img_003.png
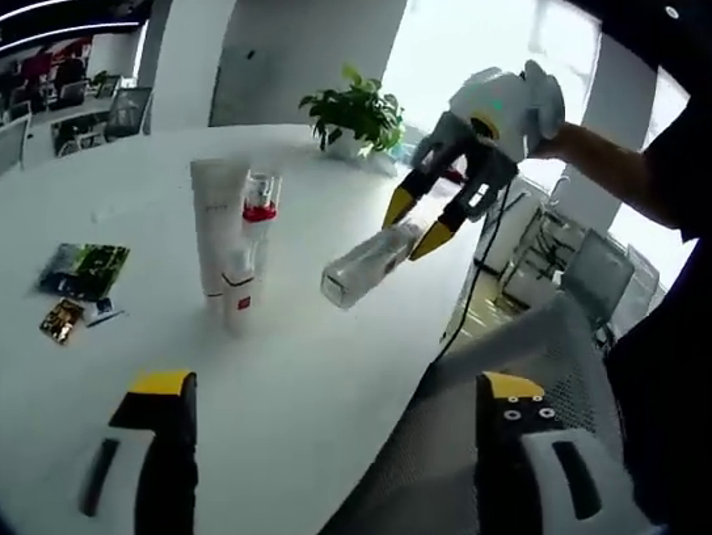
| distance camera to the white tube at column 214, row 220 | 0.2m |
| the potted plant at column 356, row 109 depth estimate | 0.9m |
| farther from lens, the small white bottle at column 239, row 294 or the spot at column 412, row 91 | the spot at column 412, row 91 |
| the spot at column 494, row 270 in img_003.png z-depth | 2.3m |
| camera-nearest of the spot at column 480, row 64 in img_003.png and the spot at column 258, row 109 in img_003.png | the spot at column 480, row 64 in img_003.png |
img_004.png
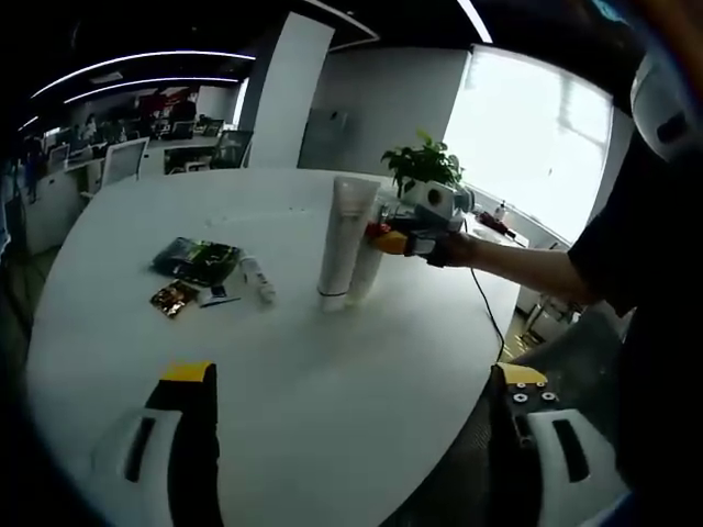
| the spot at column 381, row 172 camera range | 2.8m |
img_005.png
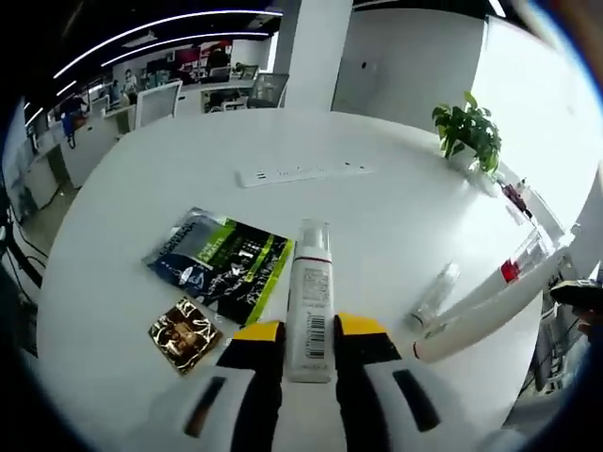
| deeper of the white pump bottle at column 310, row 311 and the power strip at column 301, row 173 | the power strip |
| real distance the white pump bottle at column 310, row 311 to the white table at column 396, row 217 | 0.3m |
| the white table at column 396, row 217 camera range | 0.3m |
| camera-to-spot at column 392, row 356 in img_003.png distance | 0.3m |
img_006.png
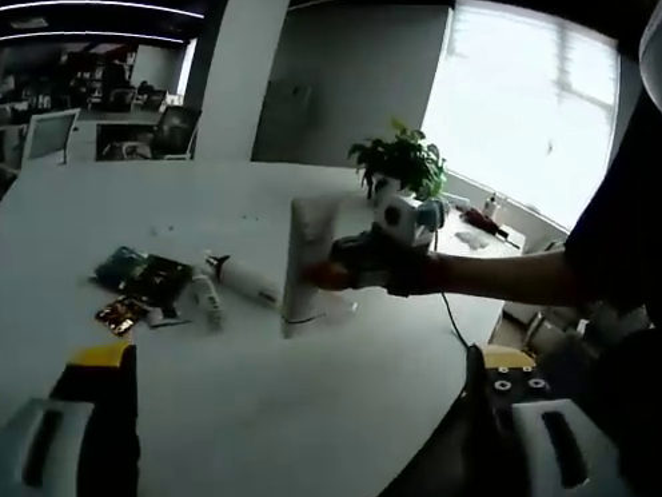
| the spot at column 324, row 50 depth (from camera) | 2.9m |
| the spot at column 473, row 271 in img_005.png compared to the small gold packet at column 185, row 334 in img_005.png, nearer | the small gold packet at column 185, row 334 in img_005.png |
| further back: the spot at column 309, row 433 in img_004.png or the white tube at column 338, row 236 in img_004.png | the white tube at column 338, row 236 in img_004.png |
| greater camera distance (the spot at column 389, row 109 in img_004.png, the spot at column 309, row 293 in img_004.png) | the spot at column 389, row 109 in img_004.png |
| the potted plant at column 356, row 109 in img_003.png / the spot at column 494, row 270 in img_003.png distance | 2.0m |
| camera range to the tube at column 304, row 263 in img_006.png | 0.3m |
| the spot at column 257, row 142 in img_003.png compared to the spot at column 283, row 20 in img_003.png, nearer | the spot at column 257, row 142 in img_003.png |
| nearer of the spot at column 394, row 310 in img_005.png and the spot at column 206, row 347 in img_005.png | the spot at column 206, row 347 in img_005.png |
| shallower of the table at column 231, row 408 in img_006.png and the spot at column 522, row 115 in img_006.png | the table at column 231, row 408 in img_006.png |
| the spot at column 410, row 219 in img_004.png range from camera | 0.4m |
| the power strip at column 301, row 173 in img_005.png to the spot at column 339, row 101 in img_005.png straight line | 3.4m |
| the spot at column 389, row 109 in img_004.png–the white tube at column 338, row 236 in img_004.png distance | 3.0m |
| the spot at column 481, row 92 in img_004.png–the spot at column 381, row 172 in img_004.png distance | 1.7m |
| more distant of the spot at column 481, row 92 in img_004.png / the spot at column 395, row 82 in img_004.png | the spot at column 395, row 82 in img_004.png |
